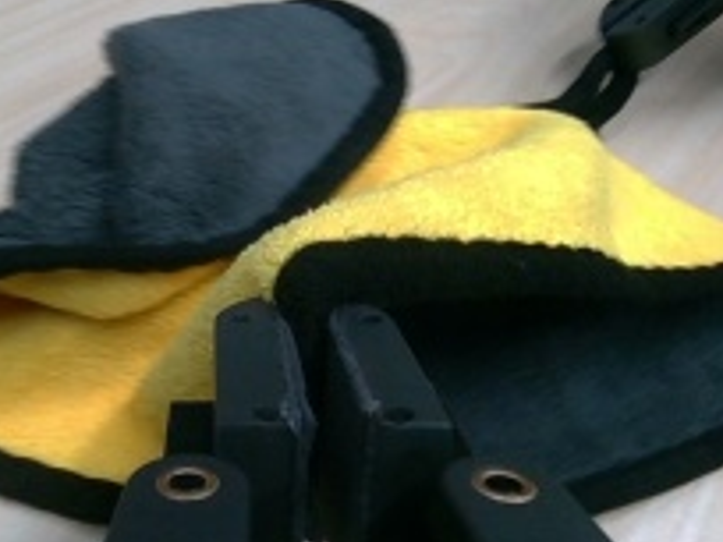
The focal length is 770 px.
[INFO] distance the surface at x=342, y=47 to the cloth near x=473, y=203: 3.5 in.
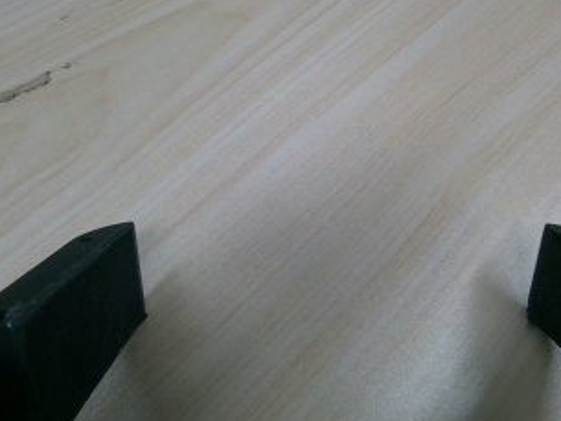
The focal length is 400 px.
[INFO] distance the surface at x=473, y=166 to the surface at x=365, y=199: 1.3 in.
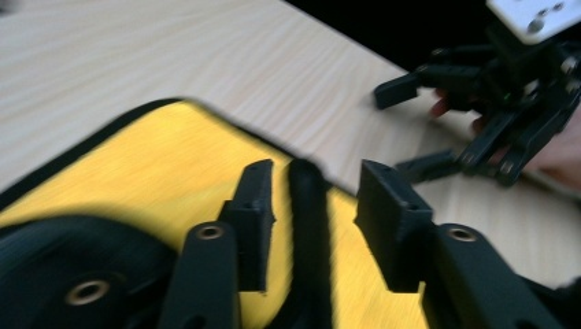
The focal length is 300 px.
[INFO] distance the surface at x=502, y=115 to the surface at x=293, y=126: 5.7 in.
